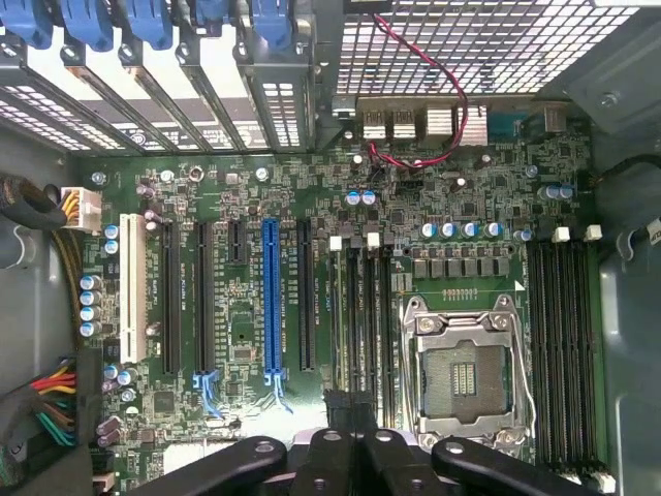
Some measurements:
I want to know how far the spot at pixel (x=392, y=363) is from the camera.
24.7 cm

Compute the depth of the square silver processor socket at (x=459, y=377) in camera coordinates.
24.8 cm

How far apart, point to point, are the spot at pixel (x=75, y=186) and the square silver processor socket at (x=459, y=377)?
26.2 cm

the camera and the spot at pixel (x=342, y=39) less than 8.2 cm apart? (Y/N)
N

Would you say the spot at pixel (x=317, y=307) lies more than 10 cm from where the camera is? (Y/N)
Y

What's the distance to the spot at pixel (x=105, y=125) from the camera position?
20.1 cm

